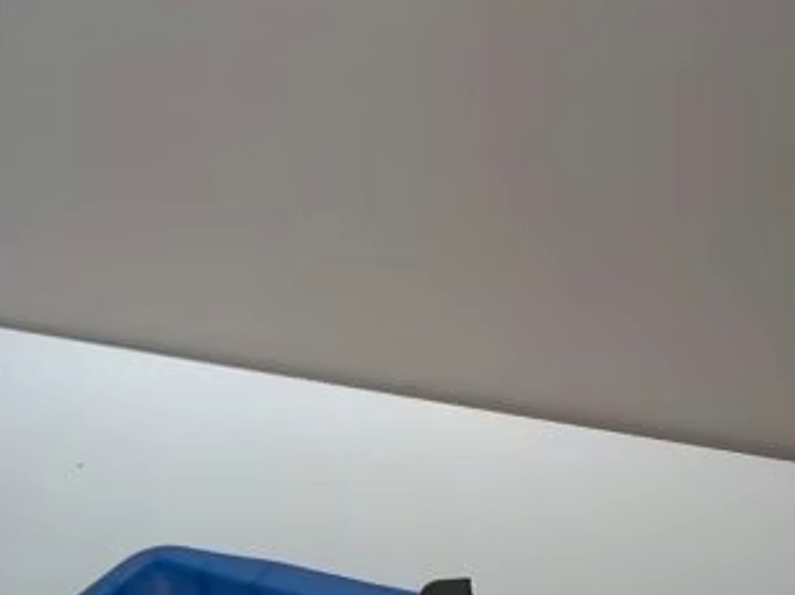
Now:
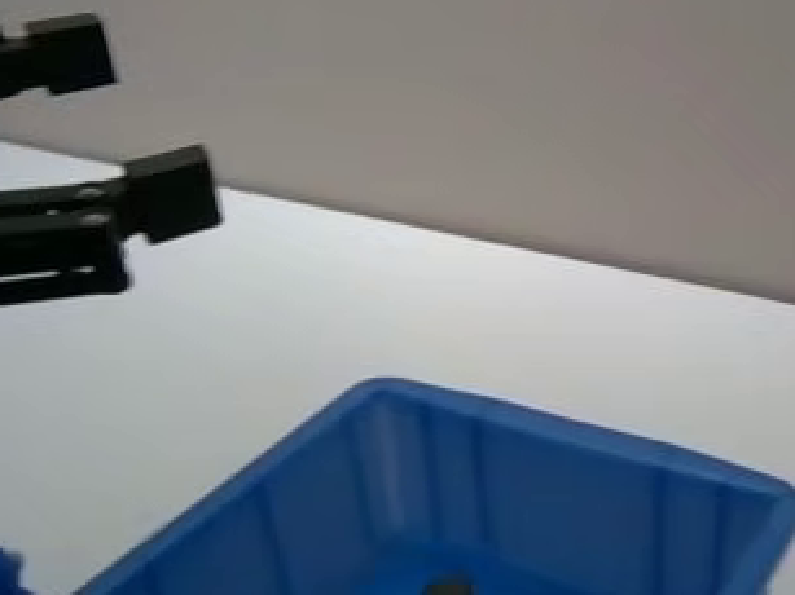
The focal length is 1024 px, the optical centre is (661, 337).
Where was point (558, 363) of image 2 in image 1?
[373, 509]
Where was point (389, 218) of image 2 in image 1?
[214, 364]
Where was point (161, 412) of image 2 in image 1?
out of view
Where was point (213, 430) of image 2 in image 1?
out of view
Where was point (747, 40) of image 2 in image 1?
[550, 183]
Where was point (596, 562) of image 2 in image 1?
out of view
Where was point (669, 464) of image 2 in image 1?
out of view
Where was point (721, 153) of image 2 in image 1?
[535, 291]
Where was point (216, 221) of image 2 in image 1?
out of view
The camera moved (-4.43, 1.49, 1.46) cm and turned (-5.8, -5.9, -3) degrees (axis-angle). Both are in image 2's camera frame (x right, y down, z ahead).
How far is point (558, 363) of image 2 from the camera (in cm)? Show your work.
Match in image 1: (373, 509)
Lens distortion: small
With the camera's turn undone = (373, 509) rotated by (5.8, 5.9, 3) degrees = (481, 389)
Disparity in x = 481 - 558 = -77 px
Pixels from centre = 481 - 661 = -180 px
Depth = (focal length · move right - pixels from centre · move ahead) / disparity = (1024 · (-4.43) - (-180) · 1.46) / (-77) = (-4536.32 - (-262.8)) / (-77) = -4273.52 / (-77) = 55.5 cm
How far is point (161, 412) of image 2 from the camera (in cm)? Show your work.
Match in image 1: out of view, so can't triangulate
Estimated depth ≈ 49.8 cm
